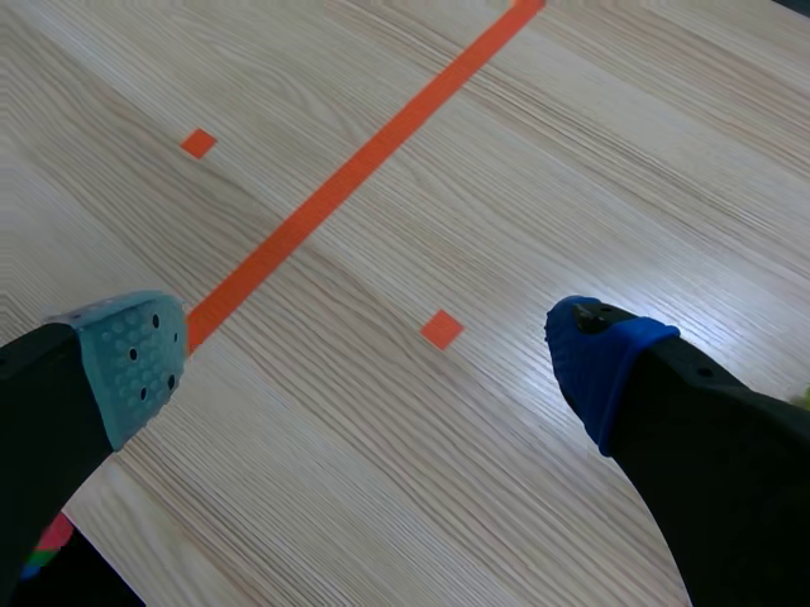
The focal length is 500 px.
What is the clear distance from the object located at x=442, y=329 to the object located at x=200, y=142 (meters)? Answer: 0.201
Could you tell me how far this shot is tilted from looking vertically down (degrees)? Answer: 21
